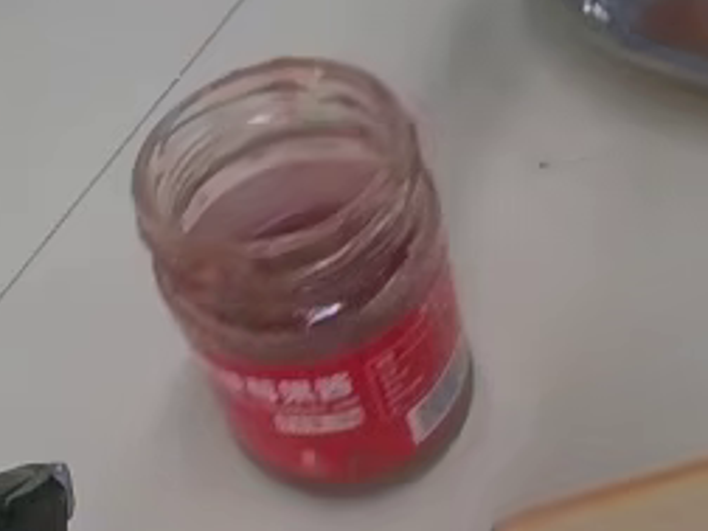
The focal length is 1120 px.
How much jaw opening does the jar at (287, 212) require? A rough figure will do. I'd put it at 5 cm.
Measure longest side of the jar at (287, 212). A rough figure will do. Around 9 cm, longest side.
